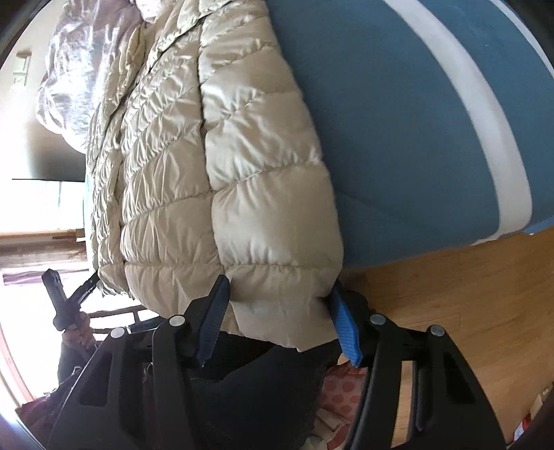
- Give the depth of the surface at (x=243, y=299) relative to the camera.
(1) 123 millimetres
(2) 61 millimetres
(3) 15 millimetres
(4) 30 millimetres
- (1)
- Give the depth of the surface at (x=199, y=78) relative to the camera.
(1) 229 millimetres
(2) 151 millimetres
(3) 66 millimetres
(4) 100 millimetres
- (2)
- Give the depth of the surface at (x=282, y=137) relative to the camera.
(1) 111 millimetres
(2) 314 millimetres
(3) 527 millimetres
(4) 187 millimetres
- (1)
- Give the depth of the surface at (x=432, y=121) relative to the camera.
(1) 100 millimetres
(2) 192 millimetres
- (1)
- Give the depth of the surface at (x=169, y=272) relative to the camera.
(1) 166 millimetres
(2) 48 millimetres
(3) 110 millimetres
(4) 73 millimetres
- (1)
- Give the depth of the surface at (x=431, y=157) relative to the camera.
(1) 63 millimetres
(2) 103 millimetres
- (2)
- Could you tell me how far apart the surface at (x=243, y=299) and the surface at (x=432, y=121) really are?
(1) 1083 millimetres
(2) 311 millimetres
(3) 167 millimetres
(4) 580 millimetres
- (3)
